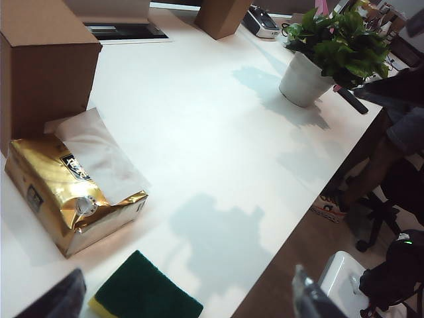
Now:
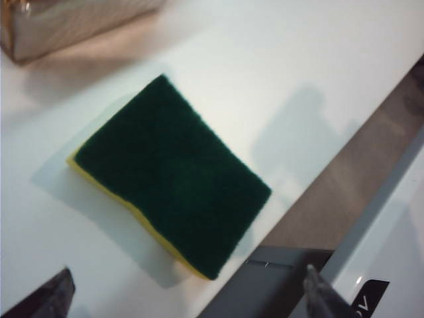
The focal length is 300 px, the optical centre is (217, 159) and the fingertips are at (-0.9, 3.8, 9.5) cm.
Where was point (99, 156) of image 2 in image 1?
[106, 294]
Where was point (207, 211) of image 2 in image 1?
out of view
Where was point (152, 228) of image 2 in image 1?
out of view
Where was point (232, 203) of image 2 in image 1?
[179, 316]
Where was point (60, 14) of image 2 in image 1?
[91, 231]
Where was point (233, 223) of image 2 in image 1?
out of view
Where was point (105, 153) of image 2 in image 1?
[108, 292]
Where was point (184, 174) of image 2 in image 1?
[150, 300]
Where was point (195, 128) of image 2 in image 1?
[155, 275]
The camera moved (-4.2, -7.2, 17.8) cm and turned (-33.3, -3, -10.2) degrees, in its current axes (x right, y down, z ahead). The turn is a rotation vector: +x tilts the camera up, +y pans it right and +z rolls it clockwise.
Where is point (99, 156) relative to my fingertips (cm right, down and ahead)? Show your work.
In image 1: (106, 294)
Lens distortion: small
Corrected for the turn = (106, 294) rotated by (33.3, 3, 10.2) degrees = (125, 93)
Parallax in y = 93 - 156 = -63 px
Pixels from centre = 93 - 159 = -66 px
Depth = (focal length * move down - pixels from centre * move ahead) / parallax = (300 * (-7.2) - (-66) * 17.8) / (-63) = (-2160 - (-1174.8)) / (-63) = -985.2 / (-63) = 15.6 cm
Right of the camera = (x - centre x) * depth / focal length = (99 - 217) * 15.6 / 300 = -6.1 cm
Down from the camera = (y - centre y) * depth / focal length = (156 - 159) * 15.6 / 300 = -0.2 cm
From the fingertips = (right, down, depth) - fingertips = (-6.1, -0.2, 15.6) - (-0.9, 3.8, 9.5) = (-5.2, -4.0, 6.1) cm
Would closing now pinch that exact spot? no
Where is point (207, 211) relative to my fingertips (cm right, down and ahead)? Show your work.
In image 1: out of view, so can't triangulate
Depth by eye ~ 17.3 cm
Right of the camera = (x - centre x) * depth / focal length = (207 - 217) * 17.3 / 300 = -0.6 cm
Down from the camera = (y - centre y) * depth / focal length = (211 - 159) * 17.3 / 300 = 3.0 cm
From the fingertips = (right, down, depth) - fingertips = (-0.6, 3.0, 17.3) - (-0.9, 3.8, 9.5) = (0.3, -0.8, 7.8) cm
Would closing now pinch that exact spot? no
